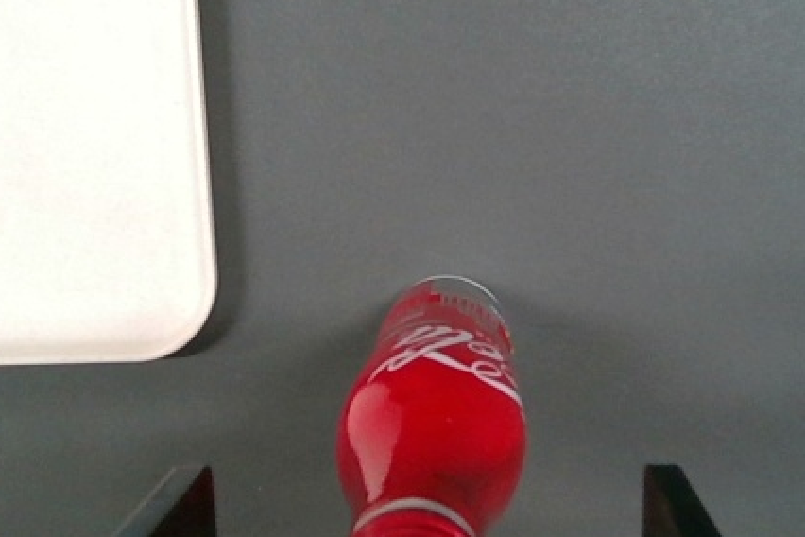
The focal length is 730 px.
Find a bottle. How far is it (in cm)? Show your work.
Pixel: (429, 454)
Endpoints: (340, 475), (515, 485)
Apparent span = sqrt((515 - 340)**2 + (485 - 475)**2) = 175 px
True span ~ 4.3 cm
Depth = focal length * true span / apparent span = 730 * 4.3 / 175 = 17.9 cm
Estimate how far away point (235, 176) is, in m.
0.29
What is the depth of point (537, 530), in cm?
31.5
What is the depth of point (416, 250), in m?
0.30
